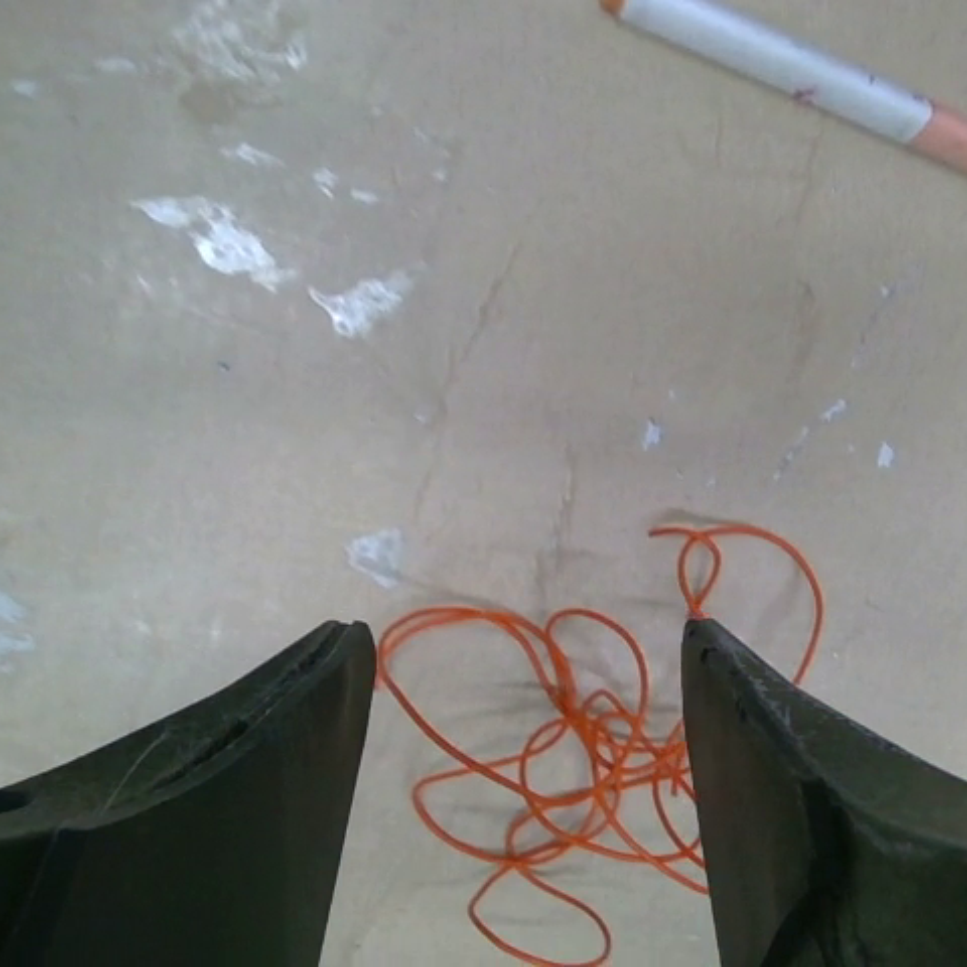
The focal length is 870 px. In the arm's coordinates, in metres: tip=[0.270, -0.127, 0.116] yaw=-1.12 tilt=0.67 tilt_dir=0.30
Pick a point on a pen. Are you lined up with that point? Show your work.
Pen: pixel (814, 85)
Going straight down, the gripper lands at: (497, 518)
Offset right in the picture ~ 0.084 m
Offset up in the picture ~ 0.117 m
Picture right, in the arm's axes = (cos(yaw), sin(yaw)) = (cos(-1.12), sin(-1.12)) = (0.436, -0.900)
Picture up, in the arm's axes = (-sin(yaw), cos(yaw)) = (0.900, 0.436)
Move = offset right * picture right + offset up * picture up = 0.084 * (0.436, -0.900) + 0.117 * (0.900, 0.436) = (0.142, -0.025) m
Target = tip + move = (0.270, -0.127) + (0.142, -0.025) = (0.412, -0.152) m
Length of the move = sqrt(0.142**2 + (-0.025)**2) = 0.144 m
Lined up (within 0.02 m)? 0.144 >= 0.02, so no
